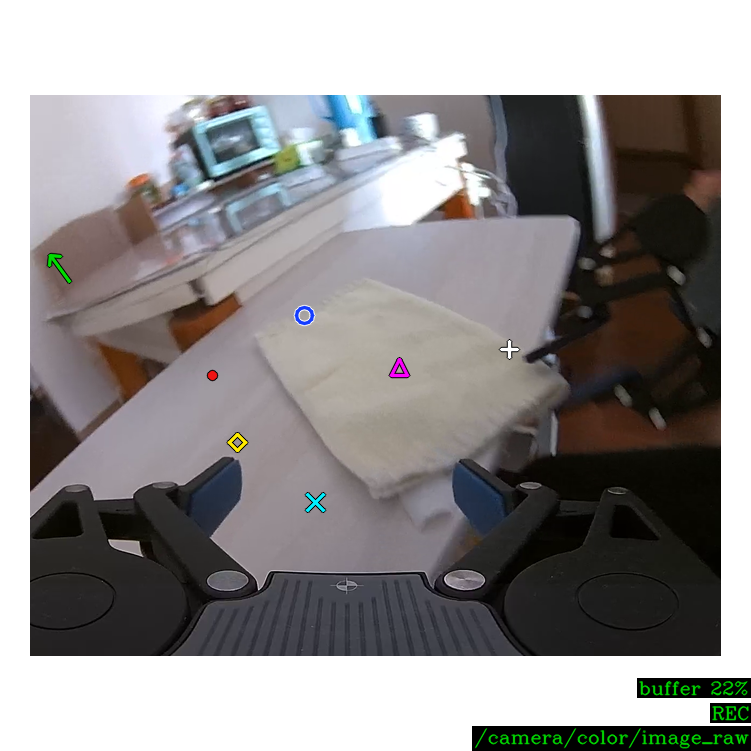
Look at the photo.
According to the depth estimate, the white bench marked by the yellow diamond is 28.1 cm from the camera.
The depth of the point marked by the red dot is 38.7 cm.
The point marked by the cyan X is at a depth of 21.9 cm.
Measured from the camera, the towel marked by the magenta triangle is 29.5 cm away.
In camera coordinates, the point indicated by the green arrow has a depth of 116.5 cm.
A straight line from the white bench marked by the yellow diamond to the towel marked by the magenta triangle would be 13.2 cm long.
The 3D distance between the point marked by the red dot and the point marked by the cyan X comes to 22.6 cm.
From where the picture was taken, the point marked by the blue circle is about 41.8 cm away.
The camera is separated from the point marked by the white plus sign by 27.6 cm.
